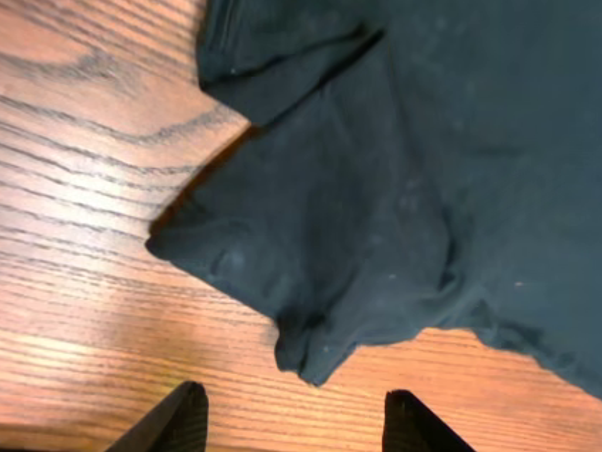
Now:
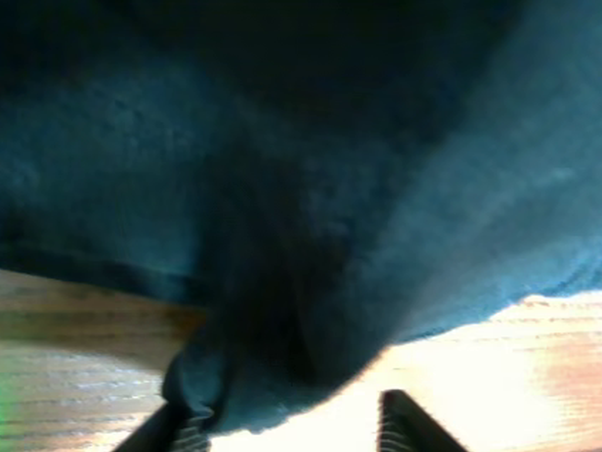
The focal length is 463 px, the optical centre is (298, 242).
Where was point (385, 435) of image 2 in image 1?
on the gripper
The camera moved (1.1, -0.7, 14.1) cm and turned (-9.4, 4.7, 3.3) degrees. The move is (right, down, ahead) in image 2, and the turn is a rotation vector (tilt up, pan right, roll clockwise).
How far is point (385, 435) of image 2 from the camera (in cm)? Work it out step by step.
In image 1: it moves with the camera, so can't triangulate
Depth by eye: about 9.0 cm
